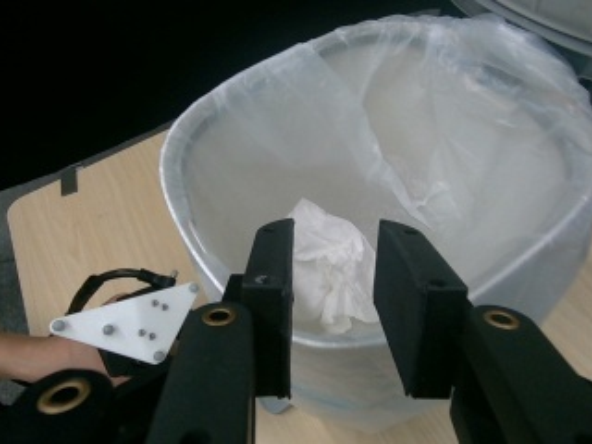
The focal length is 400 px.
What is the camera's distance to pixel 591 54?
183 millimetres

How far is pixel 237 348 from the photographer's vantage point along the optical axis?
0.06m

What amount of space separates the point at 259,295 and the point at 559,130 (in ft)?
0.66

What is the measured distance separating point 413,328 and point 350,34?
9.12 inches

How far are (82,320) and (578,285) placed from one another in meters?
0.44

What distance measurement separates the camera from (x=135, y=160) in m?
0.56

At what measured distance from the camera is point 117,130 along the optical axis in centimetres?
135.4

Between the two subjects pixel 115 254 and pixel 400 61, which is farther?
pixel 115 254

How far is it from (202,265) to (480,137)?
191 millimetres

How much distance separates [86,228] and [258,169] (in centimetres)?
33.6

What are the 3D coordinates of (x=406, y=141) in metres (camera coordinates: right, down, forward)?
(0.081, -0.059, 0.296)

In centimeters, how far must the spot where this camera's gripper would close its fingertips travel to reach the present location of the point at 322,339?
4.8

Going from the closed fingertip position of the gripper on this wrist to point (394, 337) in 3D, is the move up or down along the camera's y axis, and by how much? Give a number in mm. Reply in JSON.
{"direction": "down", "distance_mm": 19}

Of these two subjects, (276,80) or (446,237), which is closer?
(276,80)

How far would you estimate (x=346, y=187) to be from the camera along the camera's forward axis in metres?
0.30

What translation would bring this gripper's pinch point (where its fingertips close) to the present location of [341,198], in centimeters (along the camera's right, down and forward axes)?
(2.6, -2.4, 19.5)

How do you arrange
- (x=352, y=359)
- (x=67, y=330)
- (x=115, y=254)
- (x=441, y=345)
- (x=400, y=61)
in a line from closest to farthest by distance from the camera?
(x=441, y=345) < (x=352, y=359) < (x=67, y=330) < (x=400, y=61) < (x=115, y=254)

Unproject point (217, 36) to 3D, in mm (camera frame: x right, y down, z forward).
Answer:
(-255, -603, 1299)

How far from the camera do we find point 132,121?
1359 millimetres

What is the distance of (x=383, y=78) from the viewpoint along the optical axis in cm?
27.4

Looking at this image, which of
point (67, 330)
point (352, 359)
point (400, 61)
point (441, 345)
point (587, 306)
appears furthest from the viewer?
point (587, 306)

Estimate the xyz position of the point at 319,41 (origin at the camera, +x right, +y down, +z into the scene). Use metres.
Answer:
(0.015, -0.116, 0.257)

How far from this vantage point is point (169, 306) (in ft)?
0.90

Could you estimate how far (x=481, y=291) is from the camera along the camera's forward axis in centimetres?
15.2

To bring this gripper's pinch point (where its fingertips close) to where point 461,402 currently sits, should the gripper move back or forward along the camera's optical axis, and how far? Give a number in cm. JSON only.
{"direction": "back", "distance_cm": 3.8}

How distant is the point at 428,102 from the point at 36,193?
52.6 cm
